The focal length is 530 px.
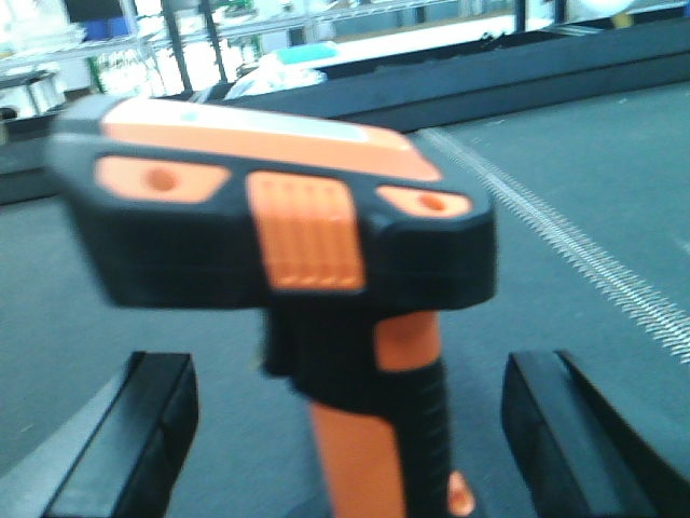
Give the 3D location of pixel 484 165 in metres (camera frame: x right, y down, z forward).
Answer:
(0.158, -0.085, 0.588)

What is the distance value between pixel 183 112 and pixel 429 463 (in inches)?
4.85

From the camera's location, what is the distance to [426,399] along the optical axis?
15.7cm

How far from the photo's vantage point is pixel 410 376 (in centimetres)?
15.3

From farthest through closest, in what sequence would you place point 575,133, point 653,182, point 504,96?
point 504,96 → point 575,133 → point 653,182

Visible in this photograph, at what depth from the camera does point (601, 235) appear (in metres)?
0.413

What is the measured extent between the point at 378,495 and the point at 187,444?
0.072 meters

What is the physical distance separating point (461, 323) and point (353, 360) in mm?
209

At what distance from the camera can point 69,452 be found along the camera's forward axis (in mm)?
87

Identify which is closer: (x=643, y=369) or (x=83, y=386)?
(x=643, y=369)

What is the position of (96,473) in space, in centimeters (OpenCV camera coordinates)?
(-3.9, 3.6, 8.5)

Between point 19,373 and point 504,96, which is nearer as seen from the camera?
point 19,373

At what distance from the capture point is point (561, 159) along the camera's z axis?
0.574 meters

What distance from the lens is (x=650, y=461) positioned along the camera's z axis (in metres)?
0.077

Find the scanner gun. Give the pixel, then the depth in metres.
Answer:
(292,239), 0.116 metres

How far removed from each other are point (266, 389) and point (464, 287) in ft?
0.701

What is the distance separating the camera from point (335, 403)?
154 millimetres

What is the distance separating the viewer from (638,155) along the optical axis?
547 mm
